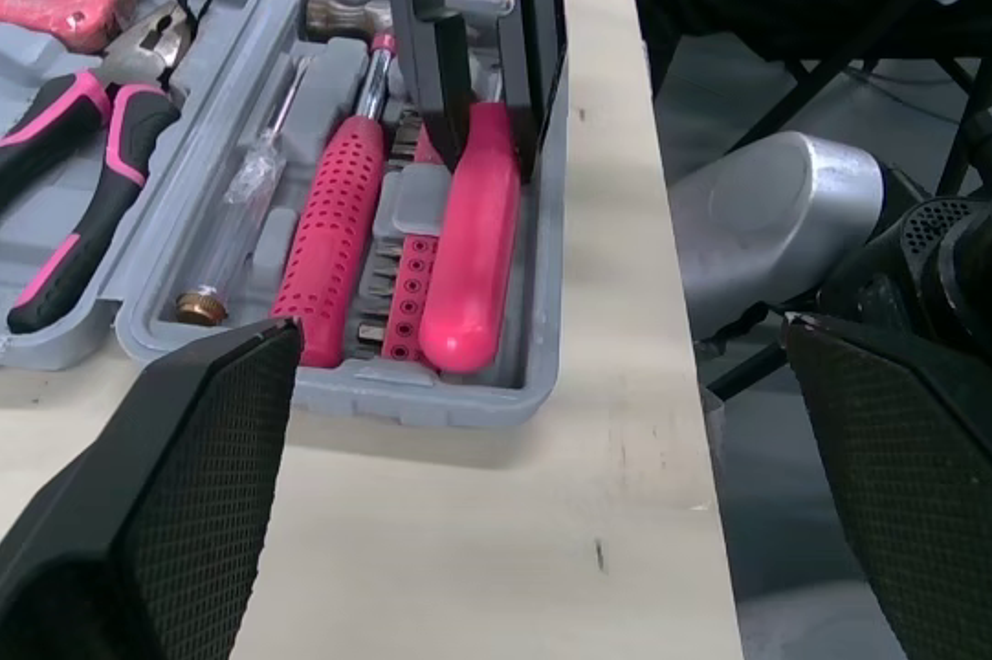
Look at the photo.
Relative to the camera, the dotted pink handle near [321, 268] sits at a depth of 0.21 metres.
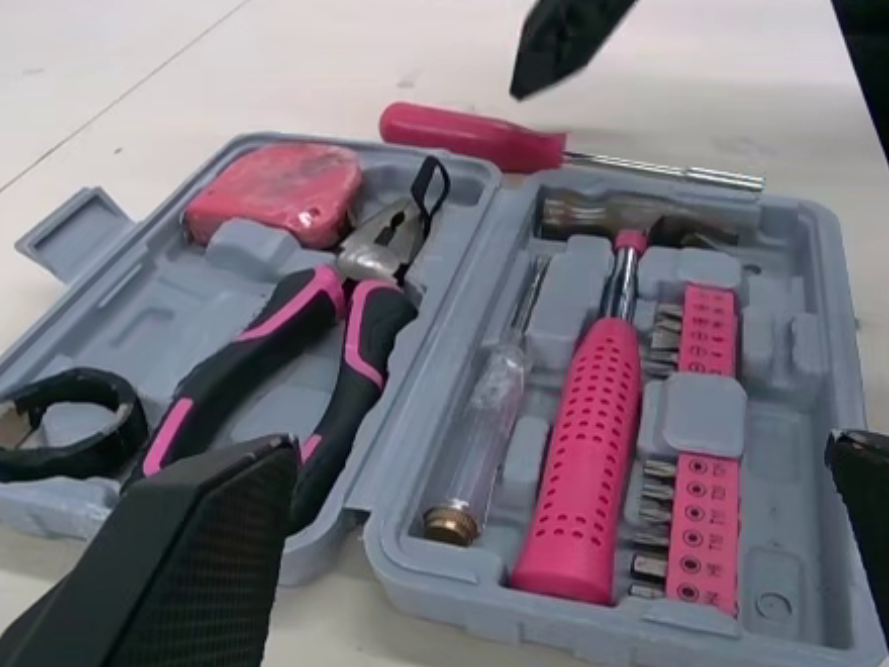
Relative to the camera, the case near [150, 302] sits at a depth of 0.27 metres.
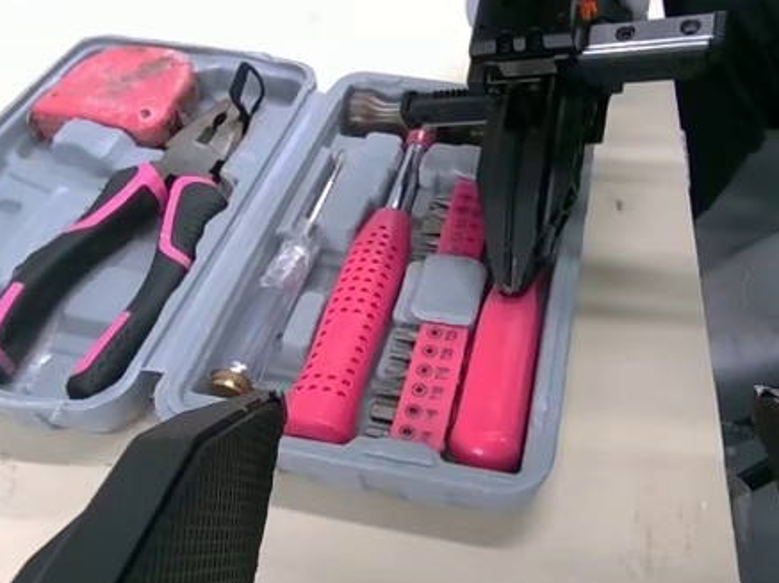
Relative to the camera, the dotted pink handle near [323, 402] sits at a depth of 0.21 metres.
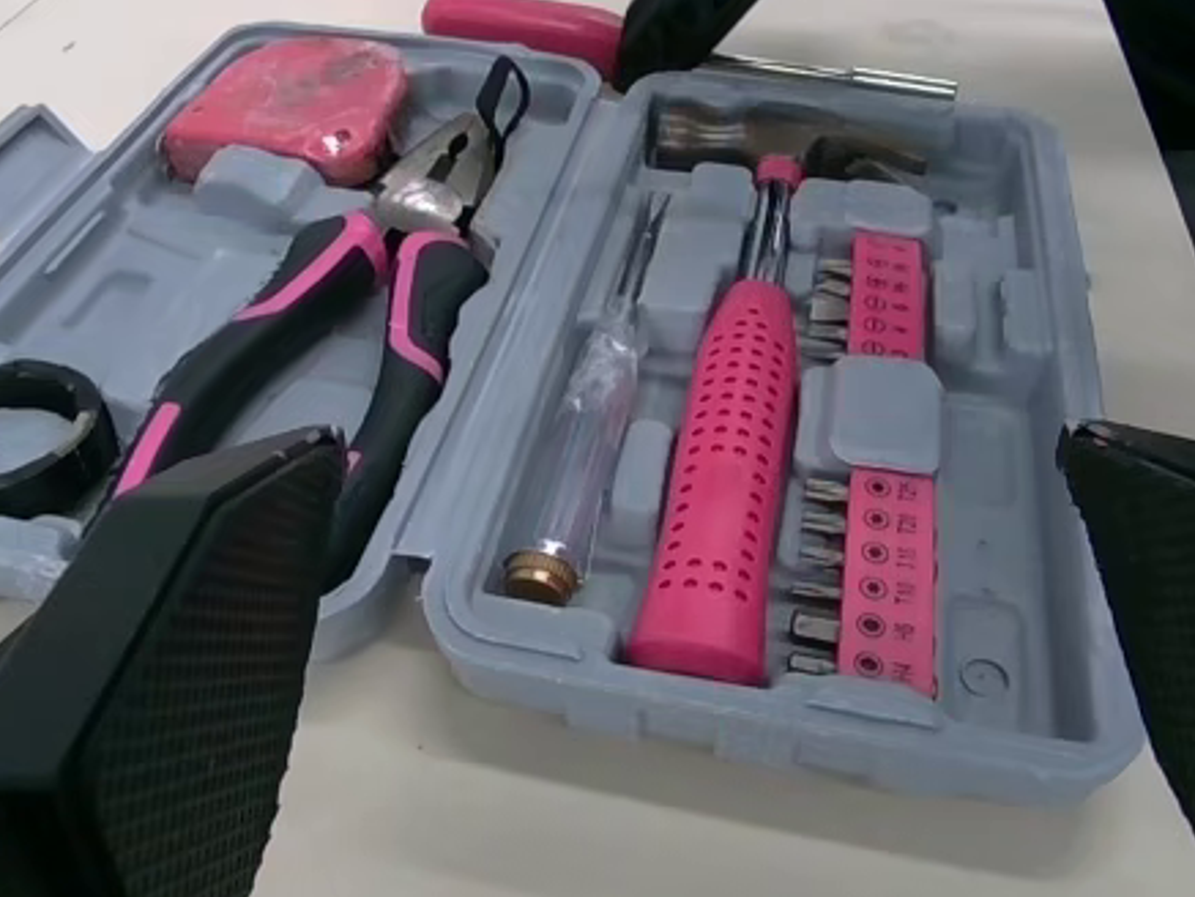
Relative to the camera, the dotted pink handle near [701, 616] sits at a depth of 0.18 metres.
